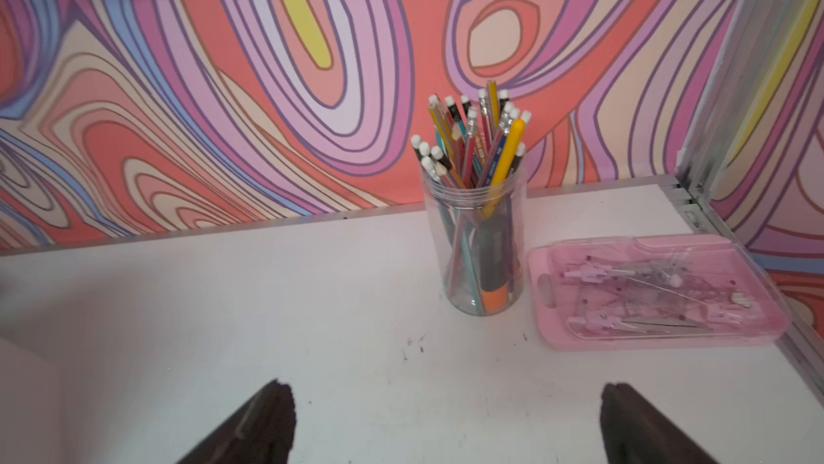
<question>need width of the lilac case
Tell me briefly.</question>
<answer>The real-world width of the lilac case is close to 109 mm.</answer>
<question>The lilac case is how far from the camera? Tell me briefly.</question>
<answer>From the lens, the lilac case is about 317 mm away.</answer>
